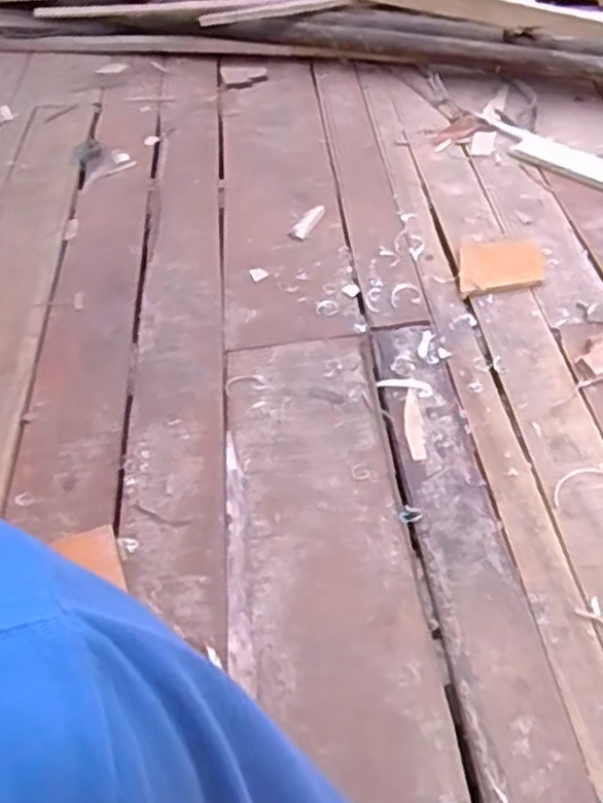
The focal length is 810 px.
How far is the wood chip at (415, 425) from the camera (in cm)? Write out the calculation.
Edge pixels: (409, 389), (418, 462)
Physical span ≈ 8.6 cm
Span in the image = √((418 - 409)² + (462 - 389)²) = 74 px
Depth = focal length × physical span / span in the image = 810 × 8.6 / 74 = 94.1 cm
